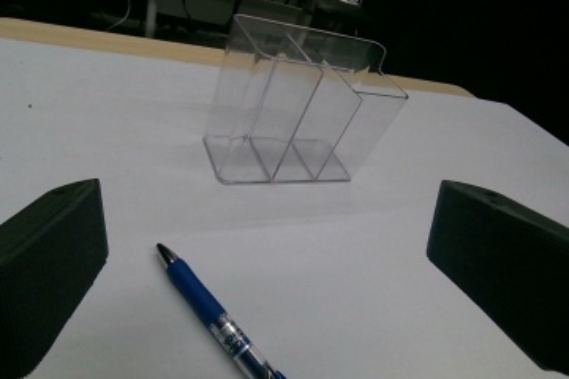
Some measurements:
The organizer located at (308,101) — how wide is it in reality? No need to be exact.
Answer:
13 cm.
From this vantage point, how far off is the pen located at (229,335)? No need to be exact.
Answer:
17 cm.
Say how far the pen located at (229,335) is from the organizer located at (308,101). No need to be exact.
Answer:
15 cm.
